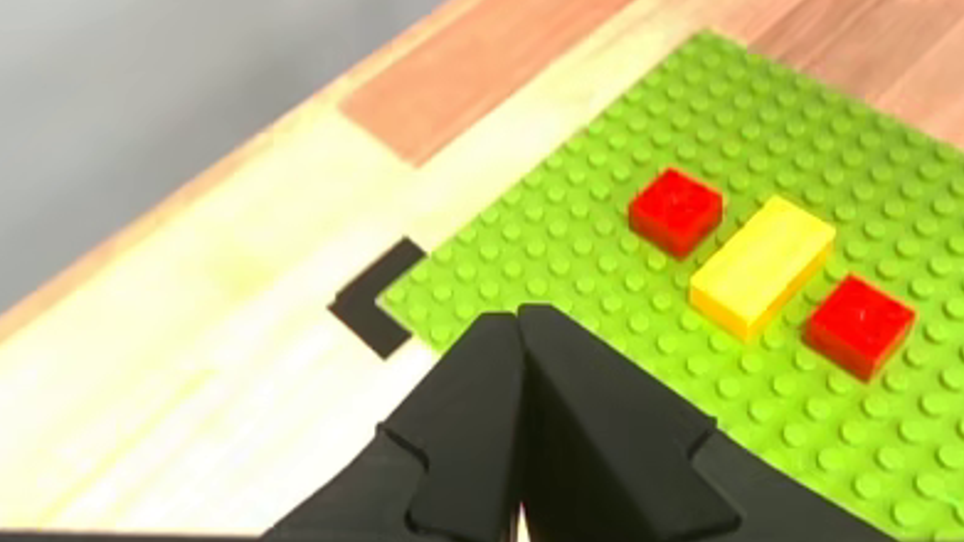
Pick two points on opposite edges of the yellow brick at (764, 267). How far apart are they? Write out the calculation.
Actual size ≈ 3.6 cm
Endpoints: (734, 237), (792, 295)
Apparent size = √((792 − 734)² + (295 − 237)²) = 82 px
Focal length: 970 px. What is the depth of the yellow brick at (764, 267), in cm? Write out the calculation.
Depth = focal length × actual size ÷ apparent size = 970 × 3.6 ÷ 82 = 42.6 cm
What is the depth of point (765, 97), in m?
0.525
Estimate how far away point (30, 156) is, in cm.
109.0
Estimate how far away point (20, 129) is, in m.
1.064
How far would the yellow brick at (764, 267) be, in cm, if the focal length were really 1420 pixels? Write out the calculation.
Depth = focal length × actual size ÷ apparent size = 1420 × 3.6 ÷ 82 = 62.3 cm
